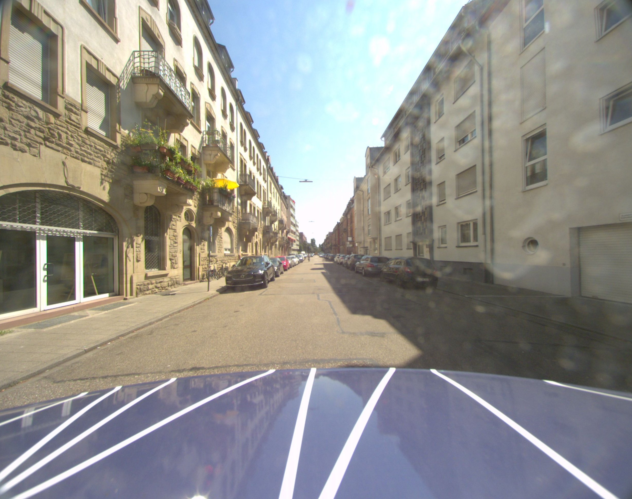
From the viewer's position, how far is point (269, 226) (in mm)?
32471

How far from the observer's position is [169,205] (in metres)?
10.5

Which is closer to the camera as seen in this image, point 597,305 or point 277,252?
point 597,305

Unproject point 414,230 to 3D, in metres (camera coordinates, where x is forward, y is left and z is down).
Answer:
(18.68, -7.85, -1.52)

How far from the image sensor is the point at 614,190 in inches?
261

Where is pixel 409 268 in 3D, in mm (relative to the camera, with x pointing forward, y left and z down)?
(10409, -4148, 834)

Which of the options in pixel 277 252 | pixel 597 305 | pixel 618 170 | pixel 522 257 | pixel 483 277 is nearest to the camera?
pixel 618 170

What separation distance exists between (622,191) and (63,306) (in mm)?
16371

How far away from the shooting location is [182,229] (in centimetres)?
1174

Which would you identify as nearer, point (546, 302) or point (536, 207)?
point (546, 302)

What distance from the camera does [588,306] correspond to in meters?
7.03

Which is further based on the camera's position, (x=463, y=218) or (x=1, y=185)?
(x=463, y=218)

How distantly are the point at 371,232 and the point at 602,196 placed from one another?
2276 cm

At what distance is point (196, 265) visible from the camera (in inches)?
517

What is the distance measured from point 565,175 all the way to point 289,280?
13.0 meters

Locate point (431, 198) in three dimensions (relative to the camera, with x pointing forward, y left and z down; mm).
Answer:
(16148, -7914, -3476)

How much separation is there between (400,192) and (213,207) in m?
16.3

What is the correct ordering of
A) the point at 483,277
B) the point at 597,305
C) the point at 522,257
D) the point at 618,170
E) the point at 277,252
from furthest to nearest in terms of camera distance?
the point at 277,252 → the point at 483,277 → the point at 522,257 → the point at 597,305 → the point at 618,170

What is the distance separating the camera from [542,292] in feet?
28.3

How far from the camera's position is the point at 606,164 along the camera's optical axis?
6.80 meters

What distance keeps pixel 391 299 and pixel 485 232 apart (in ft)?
21.8

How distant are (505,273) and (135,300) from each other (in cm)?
1506

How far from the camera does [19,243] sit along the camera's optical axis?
880 centimetres
